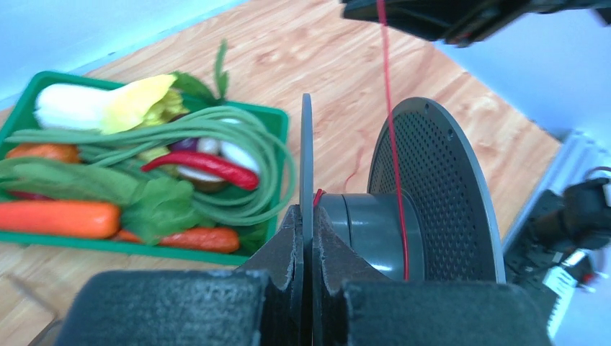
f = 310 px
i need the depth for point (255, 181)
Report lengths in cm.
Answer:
approximately 43.4 cm
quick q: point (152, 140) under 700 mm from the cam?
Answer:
yep
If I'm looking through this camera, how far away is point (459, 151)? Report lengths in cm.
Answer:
approximately 12.7 cm
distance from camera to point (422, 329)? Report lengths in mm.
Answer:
approximately 30 mm
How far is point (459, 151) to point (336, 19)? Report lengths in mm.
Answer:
approximately 685 mm
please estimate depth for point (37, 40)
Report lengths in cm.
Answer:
approximately 47.6 cm
